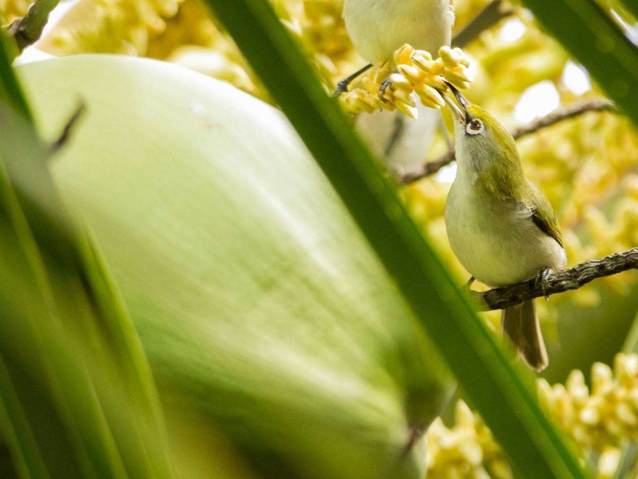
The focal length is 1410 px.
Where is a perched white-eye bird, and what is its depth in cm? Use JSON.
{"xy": [501, 222], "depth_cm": 57.6}
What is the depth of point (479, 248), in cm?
56.6
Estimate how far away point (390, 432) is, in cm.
40.1
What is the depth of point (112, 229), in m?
0.39
